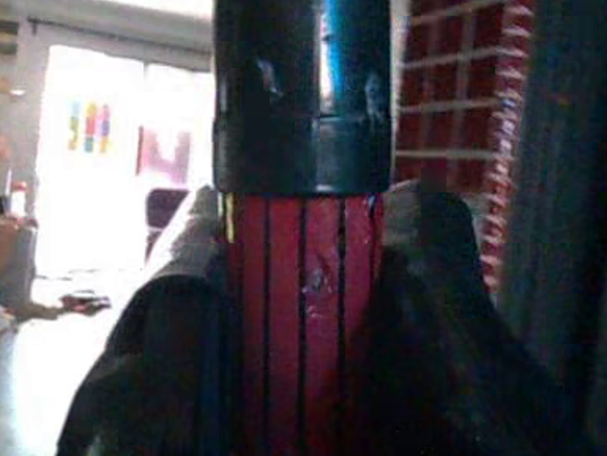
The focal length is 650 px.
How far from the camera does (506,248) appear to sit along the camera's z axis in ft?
2.10

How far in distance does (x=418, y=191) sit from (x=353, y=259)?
26mm

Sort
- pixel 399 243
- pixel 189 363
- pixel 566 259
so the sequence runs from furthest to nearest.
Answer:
pixel 566 259 > pixel 399 243 > pixel 189 363

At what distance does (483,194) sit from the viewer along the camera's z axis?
0.65 meters

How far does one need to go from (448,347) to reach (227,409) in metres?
0.03

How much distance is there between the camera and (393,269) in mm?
80

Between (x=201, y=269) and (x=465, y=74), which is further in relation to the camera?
(x=465, y=74)

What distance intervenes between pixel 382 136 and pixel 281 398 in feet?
0.11

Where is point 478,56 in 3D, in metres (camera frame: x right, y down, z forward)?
(0.175, -0.174, 0.661)

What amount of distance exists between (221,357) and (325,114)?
2.9cm

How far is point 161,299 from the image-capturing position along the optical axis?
0.07 m

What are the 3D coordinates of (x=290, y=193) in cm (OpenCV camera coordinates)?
(-0.1, -0.4, 7.1)

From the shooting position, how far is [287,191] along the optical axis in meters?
0.07

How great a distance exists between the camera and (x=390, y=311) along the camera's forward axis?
0.08 m

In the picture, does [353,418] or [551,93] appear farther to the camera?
[551,93]

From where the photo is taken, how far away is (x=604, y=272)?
640 millimetres

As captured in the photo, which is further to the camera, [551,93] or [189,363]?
[551,93]

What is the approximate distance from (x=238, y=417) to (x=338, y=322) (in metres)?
0.02

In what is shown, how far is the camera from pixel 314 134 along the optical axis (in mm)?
70

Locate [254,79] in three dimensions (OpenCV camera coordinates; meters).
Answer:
(-0.006, -0.017, 0.071)

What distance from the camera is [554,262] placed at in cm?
62.7

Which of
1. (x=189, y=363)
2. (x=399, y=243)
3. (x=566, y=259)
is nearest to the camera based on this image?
(x=189, y=363)
